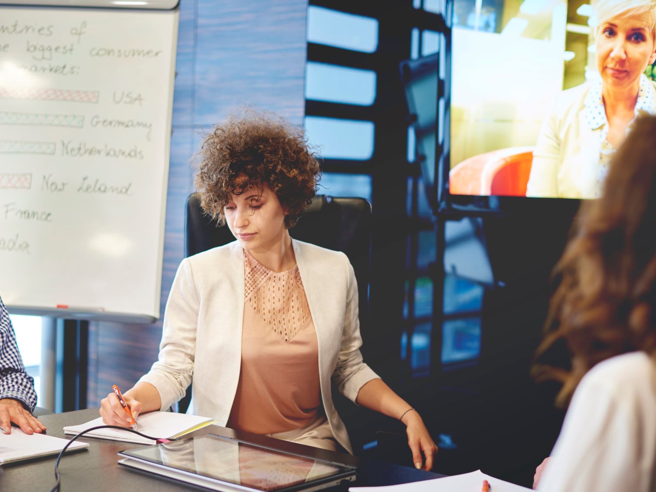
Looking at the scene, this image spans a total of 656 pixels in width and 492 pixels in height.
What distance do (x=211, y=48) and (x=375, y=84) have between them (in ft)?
2.58

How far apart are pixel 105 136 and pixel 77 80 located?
244 mm

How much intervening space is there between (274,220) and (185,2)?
1.71 metres

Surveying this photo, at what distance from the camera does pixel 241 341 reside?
5.60 ft

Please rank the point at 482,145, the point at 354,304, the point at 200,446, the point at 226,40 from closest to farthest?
the point at 200,446 → the point at 354,304 → the point at 482,145 → the point at 226,40

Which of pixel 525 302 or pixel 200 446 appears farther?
pixel 525 302

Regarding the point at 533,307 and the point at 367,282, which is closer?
the point at 367,282

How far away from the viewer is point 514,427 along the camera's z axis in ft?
8.28

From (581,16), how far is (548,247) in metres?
0.80

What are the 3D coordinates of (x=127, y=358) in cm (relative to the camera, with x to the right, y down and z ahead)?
(-96, 54, 313)

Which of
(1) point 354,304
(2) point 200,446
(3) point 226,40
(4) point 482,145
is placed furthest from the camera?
(3) point 226,40

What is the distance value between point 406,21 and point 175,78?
1.06 metres

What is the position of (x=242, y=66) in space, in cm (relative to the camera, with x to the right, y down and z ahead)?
(-37, -79, 289)

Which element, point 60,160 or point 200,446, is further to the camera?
point 60,160

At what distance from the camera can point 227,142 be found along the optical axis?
5.95 feet

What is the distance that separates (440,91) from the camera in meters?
2.53

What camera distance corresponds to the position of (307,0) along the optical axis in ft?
9.09

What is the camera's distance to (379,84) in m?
2.74

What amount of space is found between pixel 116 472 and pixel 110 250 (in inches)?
60.5

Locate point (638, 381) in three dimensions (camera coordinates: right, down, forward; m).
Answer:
(0.25, 0.11, 0.55)

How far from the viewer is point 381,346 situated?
2644 millimetres

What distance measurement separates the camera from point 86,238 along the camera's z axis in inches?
97.9

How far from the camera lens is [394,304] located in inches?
108
